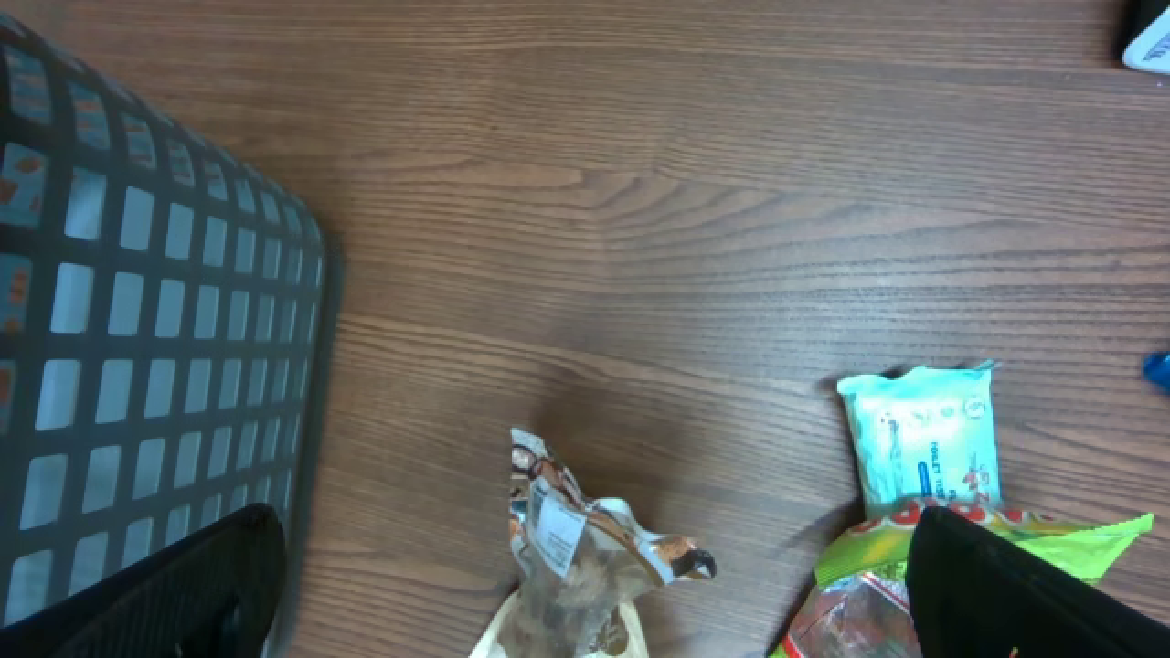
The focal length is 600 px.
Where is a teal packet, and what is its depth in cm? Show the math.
Pixel: (920, 412)
Opposite edges: (914, 368), (928, 496)
Size in the image = sqrt((928 - 914)^2 + (496 - 368)^2) = 129 px
Actual size ≈ 7.1 cm
Distance from the camera = focal length * actual size / size in the image = 600 * 7.1 / 129 = 33.0 cm
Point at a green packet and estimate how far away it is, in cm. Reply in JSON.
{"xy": [1079, 547], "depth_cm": 26.5}
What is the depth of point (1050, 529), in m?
0.28
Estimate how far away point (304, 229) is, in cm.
36.4
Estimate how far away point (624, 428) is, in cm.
38.8
